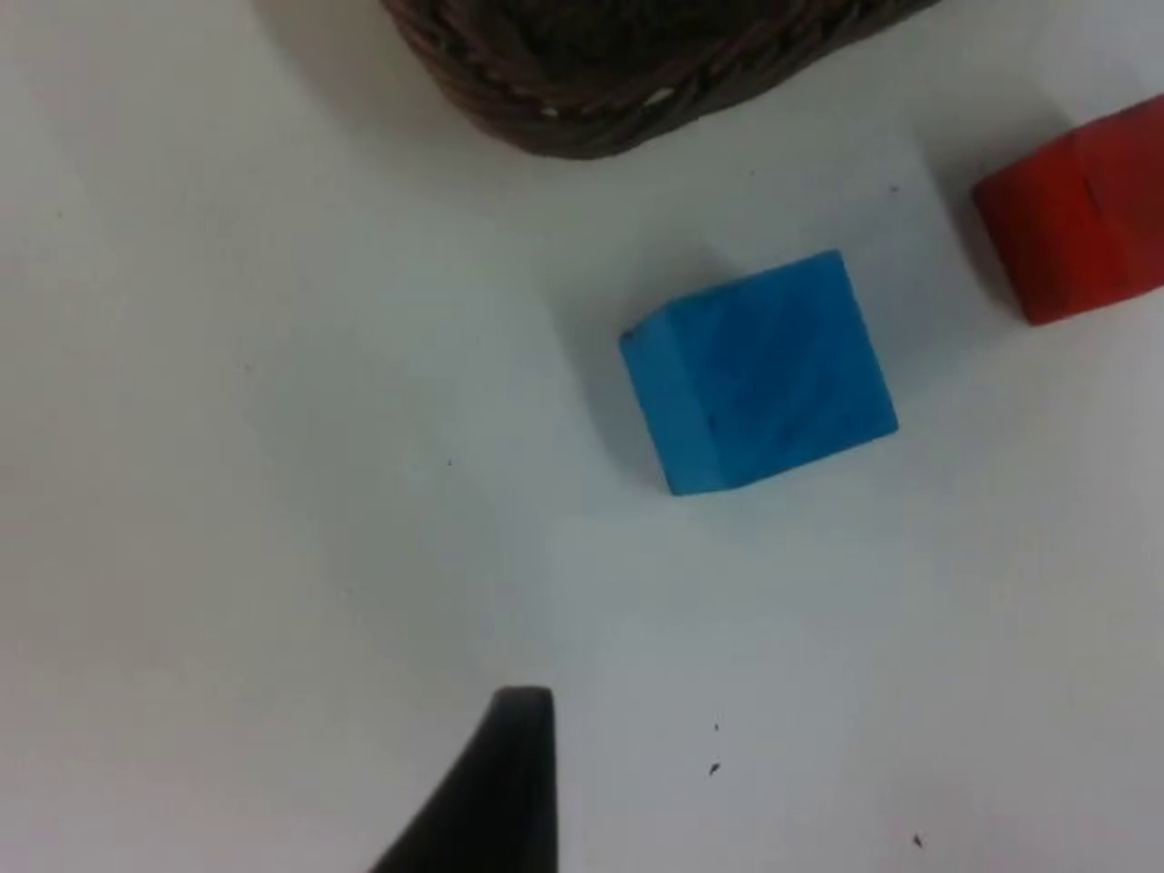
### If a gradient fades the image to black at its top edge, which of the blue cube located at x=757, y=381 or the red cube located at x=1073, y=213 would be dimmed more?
the red cube

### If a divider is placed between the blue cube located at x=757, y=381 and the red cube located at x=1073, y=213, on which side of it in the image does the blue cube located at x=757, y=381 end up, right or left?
left

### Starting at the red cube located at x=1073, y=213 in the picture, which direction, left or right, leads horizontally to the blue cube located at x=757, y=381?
left

